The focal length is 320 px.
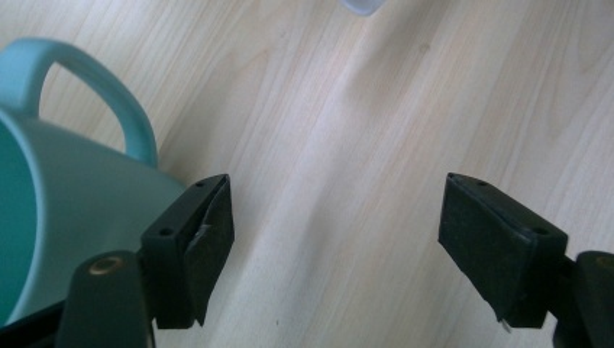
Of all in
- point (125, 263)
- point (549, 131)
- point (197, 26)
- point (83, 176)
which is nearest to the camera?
point (125, 263)

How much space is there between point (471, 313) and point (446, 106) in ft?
0.36

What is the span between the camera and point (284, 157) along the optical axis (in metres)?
0.18

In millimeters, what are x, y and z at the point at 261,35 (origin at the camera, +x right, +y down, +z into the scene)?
(-29, -86, 195)

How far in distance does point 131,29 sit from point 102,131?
0.232ft

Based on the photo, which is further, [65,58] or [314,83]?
[314,83]

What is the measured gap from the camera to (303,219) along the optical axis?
0.588ft

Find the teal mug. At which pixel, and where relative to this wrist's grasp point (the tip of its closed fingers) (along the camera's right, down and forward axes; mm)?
(65, 189), offset (-81, -3, -22)

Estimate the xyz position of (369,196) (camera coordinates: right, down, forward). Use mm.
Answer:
(35, 12, 177)

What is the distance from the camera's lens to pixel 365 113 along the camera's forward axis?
0.596 ft

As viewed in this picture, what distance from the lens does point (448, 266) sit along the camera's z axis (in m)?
0.17

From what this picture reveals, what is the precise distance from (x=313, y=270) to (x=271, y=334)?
0.138 feet

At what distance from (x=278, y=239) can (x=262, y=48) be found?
116 mm

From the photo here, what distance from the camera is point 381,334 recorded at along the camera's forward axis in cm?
16.7

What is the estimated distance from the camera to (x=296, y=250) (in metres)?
0.18

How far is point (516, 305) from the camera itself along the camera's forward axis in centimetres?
7.0

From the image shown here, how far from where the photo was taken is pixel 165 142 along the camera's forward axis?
7.63 inches

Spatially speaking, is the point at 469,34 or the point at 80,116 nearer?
the point at 469,34
